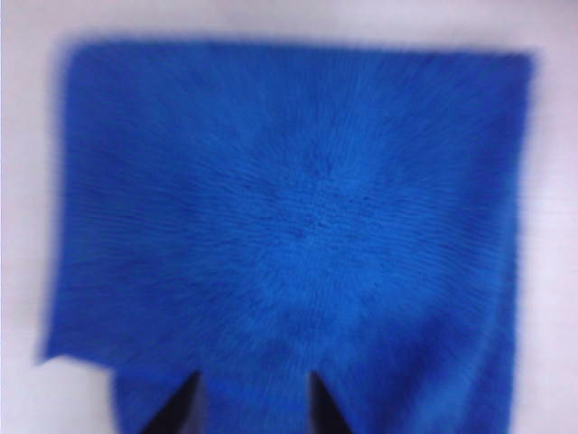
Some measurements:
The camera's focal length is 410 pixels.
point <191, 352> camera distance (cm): 16.2
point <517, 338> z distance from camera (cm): 16.4
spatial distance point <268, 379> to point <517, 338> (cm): 10.0
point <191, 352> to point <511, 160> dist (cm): 14.0
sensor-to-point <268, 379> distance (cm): 16.3
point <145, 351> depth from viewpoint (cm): 16.3
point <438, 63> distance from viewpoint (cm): 14.4
